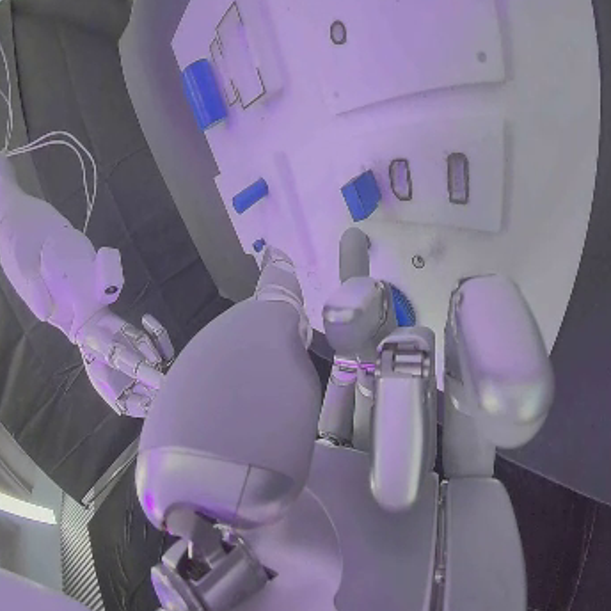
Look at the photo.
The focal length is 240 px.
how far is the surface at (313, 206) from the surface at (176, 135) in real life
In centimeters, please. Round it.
Looks like 33 cm.
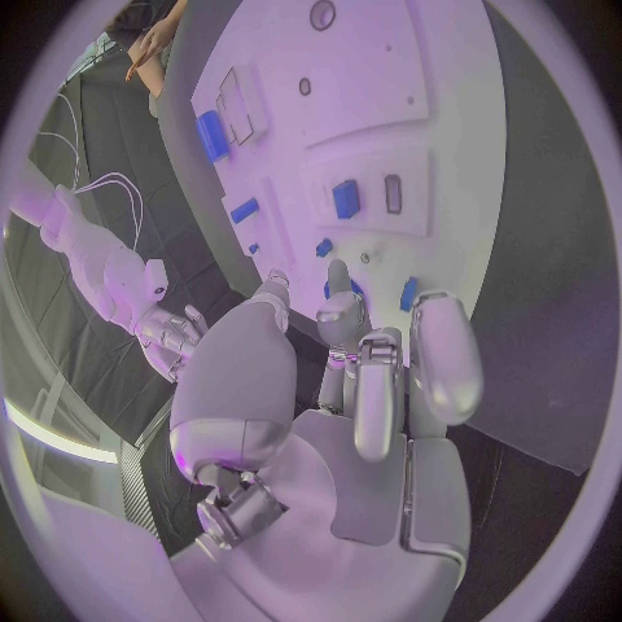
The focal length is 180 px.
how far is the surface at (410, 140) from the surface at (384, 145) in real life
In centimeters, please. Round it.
Looks like 2 cm.
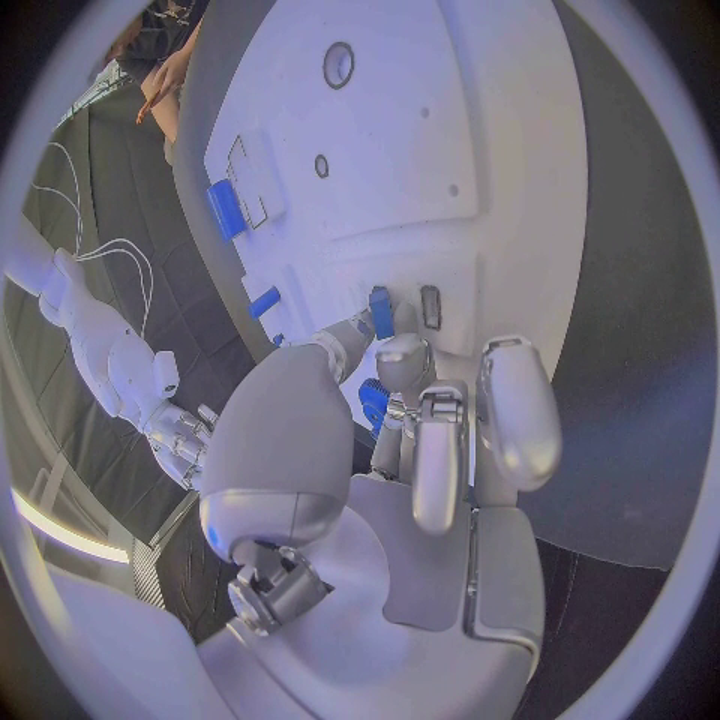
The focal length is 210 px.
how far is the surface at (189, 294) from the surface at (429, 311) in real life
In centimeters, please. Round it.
Looks like 113 cm.
